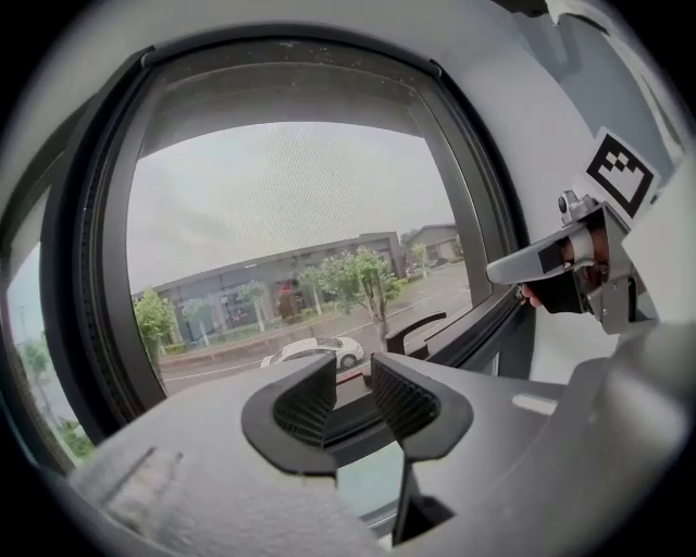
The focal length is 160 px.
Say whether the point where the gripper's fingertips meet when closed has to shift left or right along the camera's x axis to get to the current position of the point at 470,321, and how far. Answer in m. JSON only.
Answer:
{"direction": "right", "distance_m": 0.212}

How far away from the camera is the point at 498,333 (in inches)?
10.02

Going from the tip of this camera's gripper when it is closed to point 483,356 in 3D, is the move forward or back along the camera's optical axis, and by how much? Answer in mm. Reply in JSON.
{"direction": "forward", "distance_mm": 122}

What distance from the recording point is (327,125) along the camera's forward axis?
0.750ft

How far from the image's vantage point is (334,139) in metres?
0.232

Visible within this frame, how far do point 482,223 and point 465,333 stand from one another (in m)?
0.305

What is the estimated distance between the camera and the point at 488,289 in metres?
0.367

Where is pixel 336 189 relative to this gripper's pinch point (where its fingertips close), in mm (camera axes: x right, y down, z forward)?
(-27, -180, 123)

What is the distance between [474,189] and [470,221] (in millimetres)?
94

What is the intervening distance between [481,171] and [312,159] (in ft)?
1.375

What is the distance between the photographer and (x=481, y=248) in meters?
0.360

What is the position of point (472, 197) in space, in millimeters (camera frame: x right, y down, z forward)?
(327, -203, 354)

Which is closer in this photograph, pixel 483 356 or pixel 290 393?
pixel 290 393

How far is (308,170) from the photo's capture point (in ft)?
0.718

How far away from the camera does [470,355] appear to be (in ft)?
0.751

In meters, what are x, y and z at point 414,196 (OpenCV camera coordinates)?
(0.124, -0.147, 0.283)

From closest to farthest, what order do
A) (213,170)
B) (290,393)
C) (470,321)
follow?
1. (290,393)
2. (213,170)
3. (470,321)

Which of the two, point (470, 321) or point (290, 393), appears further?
point (470, 321)

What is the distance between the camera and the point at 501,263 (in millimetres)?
113

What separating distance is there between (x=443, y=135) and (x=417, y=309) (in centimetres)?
49.2

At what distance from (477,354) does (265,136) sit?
508 mm

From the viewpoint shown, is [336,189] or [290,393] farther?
[336,189]

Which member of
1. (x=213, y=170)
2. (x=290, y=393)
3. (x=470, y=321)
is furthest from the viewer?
(x=470, y=321)

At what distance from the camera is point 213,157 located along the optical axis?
171 mm

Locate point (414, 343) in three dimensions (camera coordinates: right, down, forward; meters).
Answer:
(0.106, 0.114, 0.245)

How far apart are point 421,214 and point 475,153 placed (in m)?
0.285

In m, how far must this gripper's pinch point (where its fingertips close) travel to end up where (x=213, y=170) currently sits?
0.294
